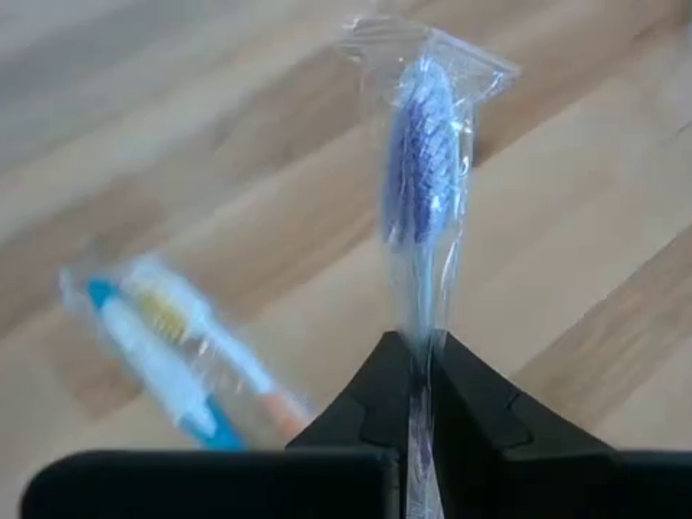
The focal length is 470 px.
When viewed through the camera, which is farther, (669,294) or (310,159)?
(669,294)

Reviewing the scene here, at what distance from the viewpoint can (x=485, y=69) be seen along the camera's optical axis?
0.213 metres

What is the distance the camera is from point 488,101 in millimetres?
212

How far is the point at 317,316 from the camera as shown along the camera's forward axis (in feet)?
0.622

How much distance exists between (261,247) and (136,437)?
0.083 metres

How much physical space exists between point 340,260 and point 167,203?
70 millimetres

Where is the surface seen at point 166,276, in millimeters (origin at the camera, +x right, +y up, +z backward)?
(-67, -6, -179)

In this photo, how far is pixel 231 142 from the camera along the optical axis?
18.9 cm

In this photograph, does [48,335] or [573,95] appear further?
[573,95]

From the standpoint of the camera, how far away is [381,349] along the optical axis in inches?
3.65

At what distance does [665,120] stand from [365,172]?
0.166 metres

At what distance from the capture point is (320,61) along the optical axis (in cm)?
19.8

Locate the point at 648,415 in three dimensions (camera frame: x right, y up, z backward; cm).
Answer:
(14.8, -7.7, -21.6)

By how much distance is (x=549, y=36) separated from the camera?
222mm

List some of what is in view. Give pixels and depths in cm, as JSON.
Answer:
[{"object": "wrapped toothbrush", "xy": [423, 160], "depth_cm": 10.2}]

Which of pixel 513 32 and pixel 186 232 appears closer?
pixel 186 232

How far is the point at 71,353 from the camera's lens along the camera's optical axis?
0.561 ft
